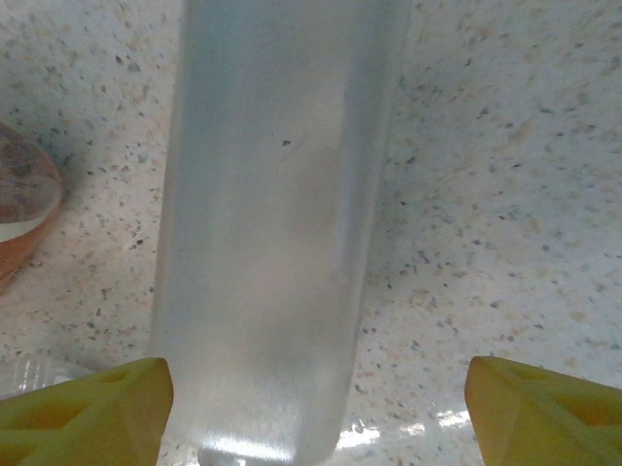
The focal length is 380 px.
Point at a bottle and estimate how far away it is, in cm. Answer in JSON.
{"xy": [288, 82], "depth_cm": 13.5}
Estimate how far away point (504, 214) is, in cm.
13.5
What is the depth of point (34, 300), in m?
0.163
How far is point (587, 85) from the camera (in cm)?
12.8
